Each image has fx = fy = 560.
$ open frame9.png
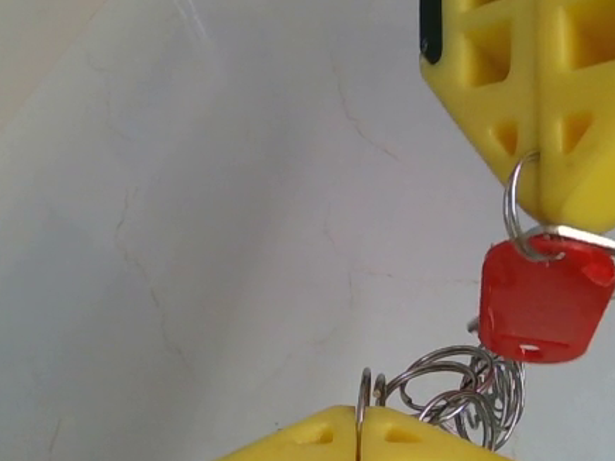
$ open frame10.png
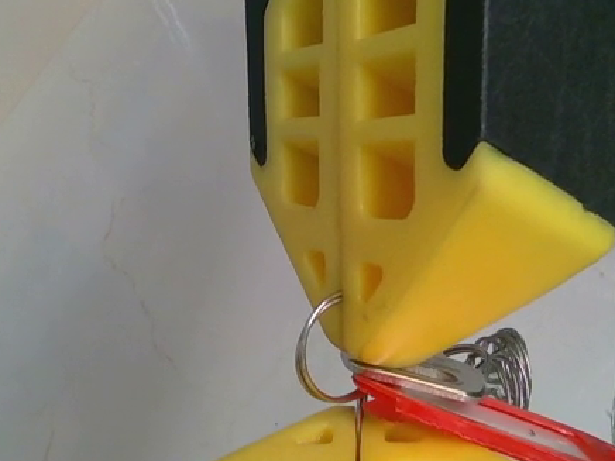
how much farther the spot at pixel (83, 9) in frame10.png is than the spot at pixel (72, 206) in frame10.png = 19.8 cm
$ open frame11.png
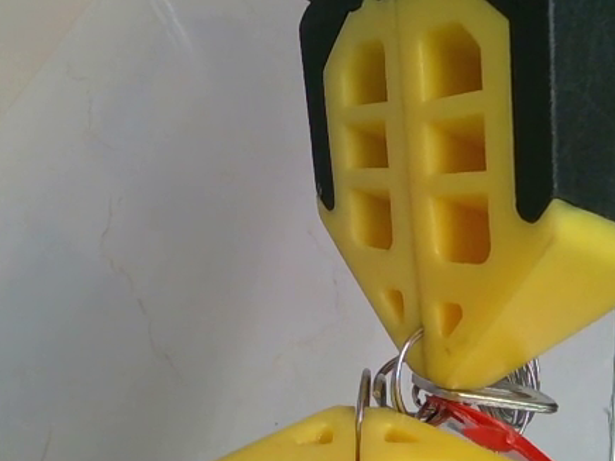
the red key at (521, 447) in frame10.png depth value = 7.5 cm
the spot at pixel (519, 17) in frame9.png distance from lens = 8.6 cm
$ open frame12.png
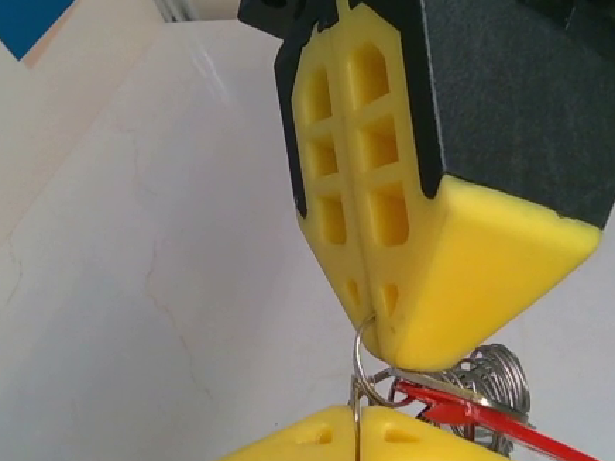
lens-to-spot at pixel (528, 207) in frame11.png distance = 6.8 cm
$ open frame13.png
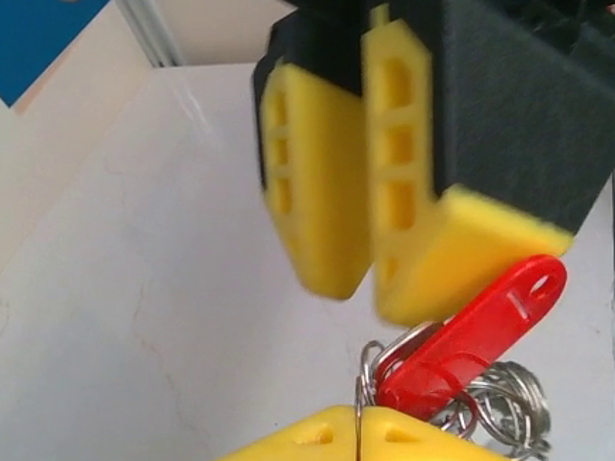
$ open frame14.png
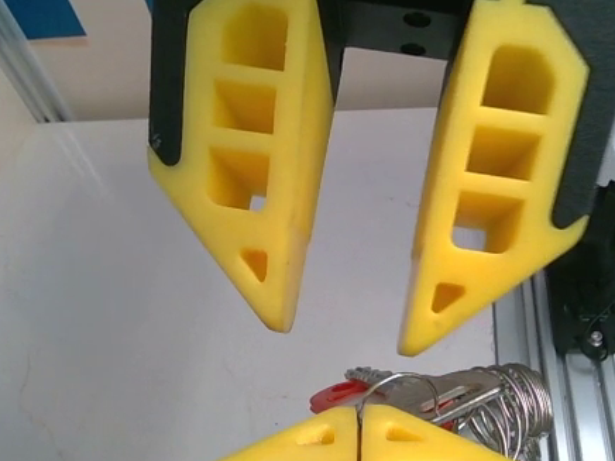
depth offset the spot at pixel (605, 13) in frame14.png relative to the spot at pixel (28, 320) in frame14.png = -56.9 cm
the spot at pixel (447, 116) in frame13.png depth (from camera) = 9.0 cm
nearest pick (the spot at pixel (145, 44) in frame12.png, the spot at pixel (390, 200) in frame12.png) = the spot at pixel (390, 200) in frame12.png
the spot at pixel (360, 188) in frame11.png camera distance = 9.6 cm
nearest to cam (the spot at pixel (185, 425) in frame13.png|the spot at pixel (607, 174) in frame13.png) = the spot at pixel (607, 174) in frame13.png
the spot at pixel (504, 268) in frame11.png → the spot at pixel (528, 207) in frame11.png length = 0.9 cm
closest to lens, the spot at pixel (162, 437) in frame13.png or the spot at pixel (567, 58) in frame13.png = the spot at pixel (567, 58) in frame13.png
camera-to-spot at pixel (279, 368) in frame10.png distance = 45.2 cm
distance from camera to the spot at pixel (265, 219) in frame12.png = 60.2 cm
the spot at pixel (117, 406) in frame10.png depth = 46.9 cm
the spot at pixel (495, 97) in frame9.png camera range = 9.0 cm
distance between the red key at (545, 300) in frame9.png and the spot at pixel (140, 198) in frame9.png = 53.7 cm
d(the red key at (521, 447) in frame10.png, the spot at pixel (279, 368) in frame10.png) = 39.0 cm
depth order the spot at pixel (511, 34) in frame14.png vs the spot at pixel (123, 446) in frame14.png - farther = the spot at pixel (123, 446) in frame14.png
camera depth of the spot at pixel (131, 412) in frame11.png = 46.2 cm
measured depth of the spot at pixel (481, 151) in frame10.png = 6.0 cm
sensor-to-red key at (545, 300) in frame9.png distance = 9.2 cm
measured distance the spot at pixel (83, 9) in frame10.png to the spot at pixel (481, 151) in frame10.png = 86.8 cm
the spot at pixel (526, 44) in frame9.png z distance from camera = 8.5 cm
